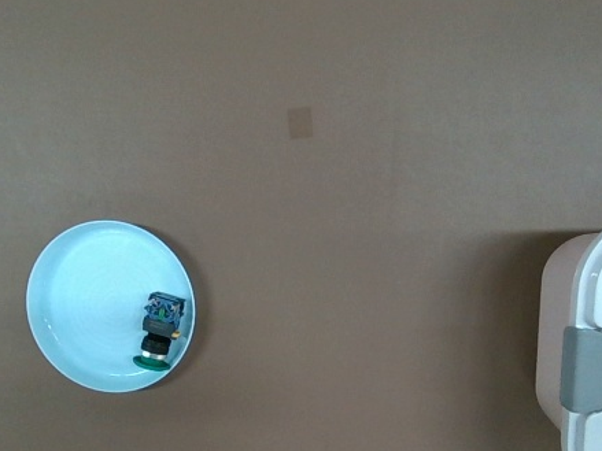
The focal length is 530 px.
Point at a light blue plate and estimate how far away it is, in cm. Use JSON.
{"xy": [93, 278], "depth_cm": 57.2}
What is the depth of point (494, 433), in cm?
55.9
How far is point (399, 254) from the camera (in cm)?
54.0
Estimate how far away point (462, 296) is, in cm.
54.1
